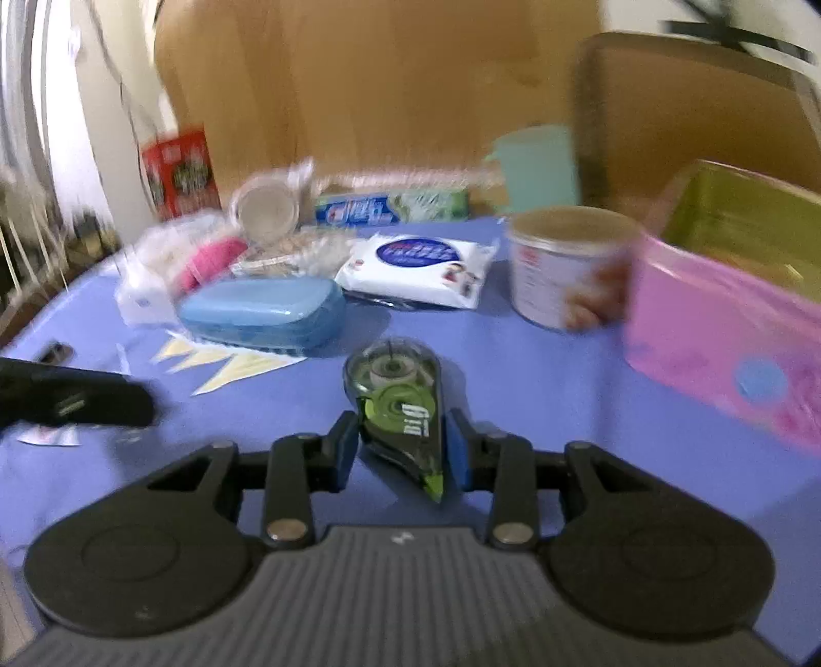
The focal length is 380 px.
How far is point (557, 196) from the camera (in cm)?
35.1
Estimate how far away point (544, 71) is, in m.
0.347
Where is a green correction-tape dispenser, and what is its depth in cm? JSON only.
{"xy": [398, 398], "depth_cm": 14.6}
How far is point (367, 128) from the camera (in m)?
0.491
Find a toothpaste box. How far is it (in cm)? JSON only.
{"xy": [390, 208], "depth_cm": 44.4}
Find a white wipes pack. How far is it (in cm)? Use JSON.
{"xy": [417, 270], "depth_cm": 24.8}
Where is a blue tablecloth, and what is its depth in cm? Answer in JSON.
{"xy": [538, 380], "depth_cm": 17.8}
